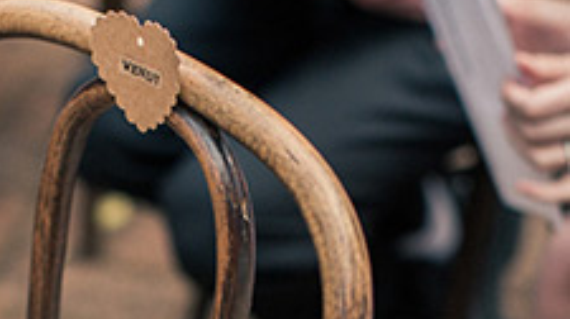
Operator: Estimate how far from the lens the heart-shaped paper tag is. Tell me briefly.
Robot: Close to 106.5 centimeters.
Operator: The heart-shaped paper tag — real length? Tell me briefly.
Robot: I'd guess 6.5 centimeters.
